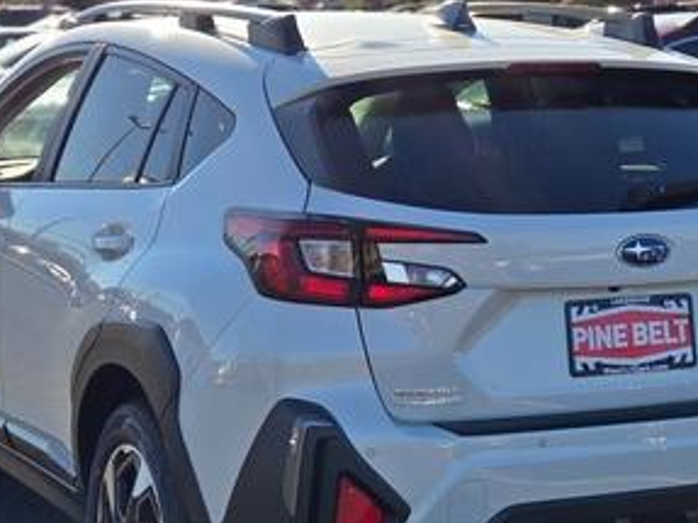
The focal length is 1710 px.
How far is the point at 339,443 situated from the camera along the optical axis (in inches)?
143

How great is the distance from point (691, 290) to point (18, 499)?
317 cm

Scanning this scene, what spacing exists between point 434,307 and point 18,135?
95.1 inches

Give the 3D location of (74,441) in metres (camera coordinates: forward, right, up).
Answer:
(4.63, -0.74, -0.49)

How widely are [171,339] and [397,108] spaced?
75 centimetres

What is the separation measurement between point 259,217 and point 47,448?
56.5 inches

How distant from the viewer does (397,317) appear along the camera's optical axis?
145 inches

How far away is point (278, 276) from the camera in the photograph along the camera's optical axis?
3.75 metres

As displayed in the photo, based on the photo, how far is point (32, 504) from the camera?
618 centimetres

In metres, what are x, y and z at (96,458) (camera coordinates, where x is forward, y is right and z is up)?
(4.49, -0.66, -0.52)

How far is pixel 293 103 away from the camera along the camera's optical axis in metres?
4.02

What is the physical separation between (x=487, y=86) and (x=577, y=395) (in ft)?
2.62

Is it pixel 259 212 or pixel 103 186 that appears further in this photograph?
pixel 103 186

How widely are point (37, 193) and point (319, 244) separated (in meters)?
1.63

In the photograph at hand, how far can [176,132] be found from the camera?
445cm

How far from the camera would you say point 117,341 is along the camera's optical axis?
4243 millimetres

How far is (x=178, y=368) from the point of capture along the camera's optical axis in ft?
13.1

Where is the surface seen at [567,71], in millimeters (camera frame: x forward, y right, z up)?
(4167, 532, 461)

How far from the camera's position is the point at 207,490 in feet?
12.8

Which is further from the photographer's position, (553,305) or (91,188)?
(91,188)
